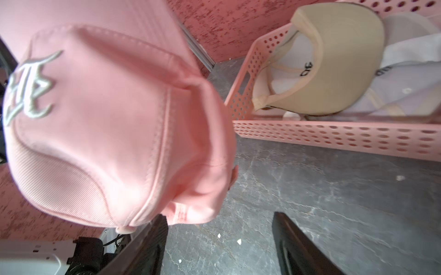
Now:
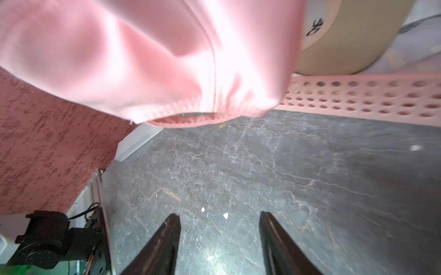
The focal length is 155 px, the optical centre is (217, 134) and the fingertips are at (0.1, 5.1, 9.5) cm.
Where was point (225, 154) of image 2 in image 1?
[236, 183]
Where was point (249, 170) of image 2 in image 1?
[258, 198]
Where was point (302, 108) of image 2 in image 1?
[301, 142]
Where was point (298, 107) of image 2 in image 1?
[296, 140]
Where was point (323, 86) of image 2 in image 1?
[321, 128]
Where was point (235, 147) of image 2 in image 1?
[245, 176]
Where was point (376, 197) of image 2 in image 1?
[369, 224]
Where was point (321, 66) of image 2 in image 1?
[312, 106]
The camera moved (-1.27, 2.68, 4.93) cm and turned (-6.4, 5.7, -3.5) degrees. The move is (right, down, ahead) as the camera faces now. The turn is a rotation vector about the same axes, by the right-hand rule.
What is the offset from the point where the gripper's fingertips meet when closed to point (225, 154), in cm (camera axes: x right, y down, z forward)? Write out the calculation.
Match in image 1: (236, 183)
Lens distortion: small, but non-square pixels can throw off triangulation
Estimated depth ≈ 30.5 cm
Right of the camera ≈ 1.5 cm
Down from the camera ≈ 3.7 cm
From the fingertips = (right, down, depth) − fingertips = (1.5, 3.7, 30.5) − (0.1, 5.1, 9.5) = (1.4, -1.4, 21.0) cm
Between the fingers? no
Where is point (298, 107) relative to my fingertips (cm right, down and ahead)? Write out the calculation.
Match in image 1: (296, 140)
Lens distortion: small
Without the rotation = (296, 140) rotated by (6.4, -5.7, 3.5) degrees = (278, 127)
Parallax in x = 278 − 298 = -20 px
Pixels from centre = 278 − 217 = 61 px
Depth = (focal length × move right − pixels from centre × move ahead) ÷ parallax = (155 × (-1.27) − 61 × 4.93) ÷ (-20) = (-196.85 − 300.73) ÷ (-20) = -497.58 ÷ (-20) = 24.9 cm
Right of the camera ≈ 13.0 cm
Down from the camera ≈ -4.1 cm
From the fingertips = (right, down, depth) − fingertips = (13.0, -4.1, 24.9) − (0.1, 5.1, 9.5) = (12.9, -9.2, 15.4) cm
Between the fingers? no
